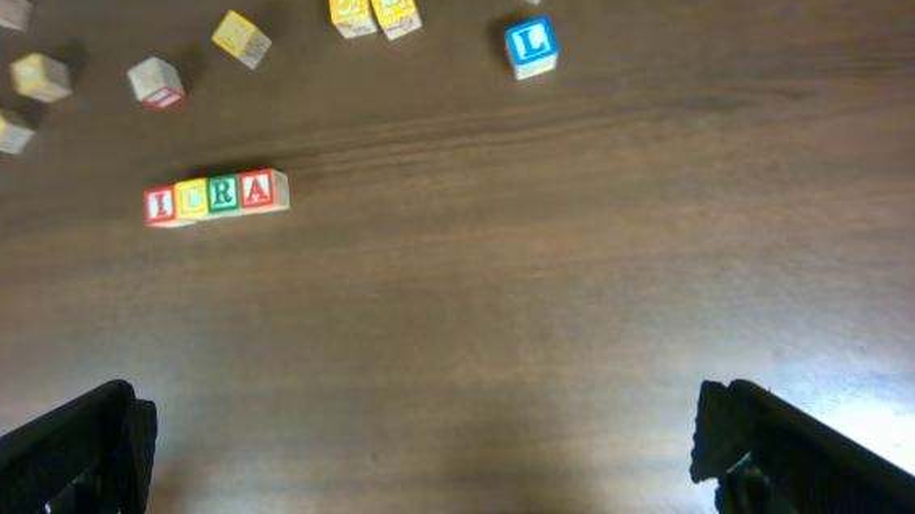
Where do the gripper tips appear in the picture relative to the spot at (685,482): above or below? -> Above.
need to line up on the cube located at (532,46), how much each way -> 0.098m right, 0.029m up.
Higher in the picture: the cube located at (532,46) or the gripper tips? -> The cube located at (532,46).
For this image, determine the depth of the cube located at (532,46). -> 0.386m.
